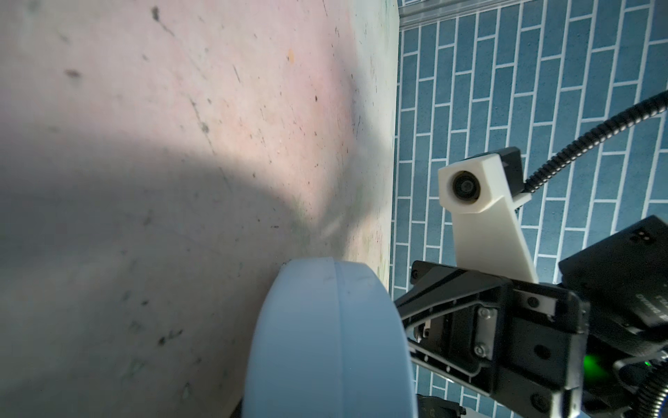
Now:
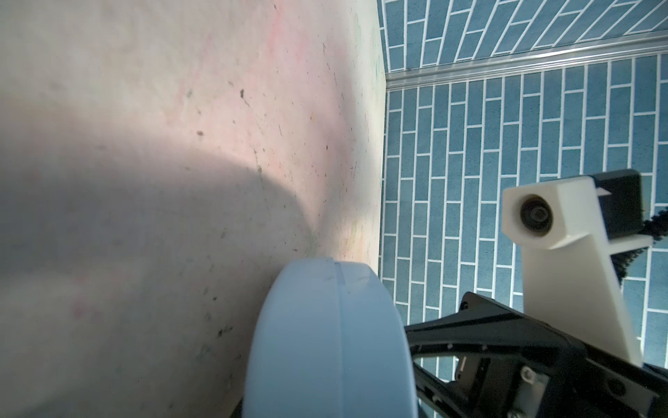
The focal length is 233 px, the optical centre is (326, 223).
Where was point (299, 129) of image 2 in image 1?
[270, 74]
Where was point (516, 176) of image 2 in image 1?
[551, 123]
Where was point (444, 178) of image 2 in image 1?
[465, 131]
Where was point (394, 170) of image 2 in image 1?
[409, 125]
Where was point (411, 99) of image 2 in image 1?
[429, 38]
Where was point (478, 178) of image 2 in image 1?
[506, 128]
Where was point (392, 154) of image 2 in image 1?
[407, 107]
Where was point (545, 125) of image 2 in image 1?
[594, 56]
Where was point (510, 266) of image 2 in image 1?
[536, 226]
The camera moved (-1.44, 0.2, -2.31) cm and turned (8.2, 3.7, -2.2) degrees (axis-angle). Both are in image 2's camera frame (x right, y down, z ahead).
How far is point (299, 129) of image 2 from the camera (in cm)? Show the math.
Match in image 1: (270, 74)
Lens distortion: small, but non-square pixels can throw off triangulation
Depth ~ 13.3 cm
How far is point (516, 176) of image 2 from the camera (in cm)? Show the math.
Match in image 1: (551, 123)
Lens distortion: small
With the camera's turn undone = (551, 123) rotated by (-8.2, -3.7, 2.2) degrees = (517, 172)
Disparity in y = 172 - 176 = -4 px, too small to triangulate
Depth ~ 59.3 cm
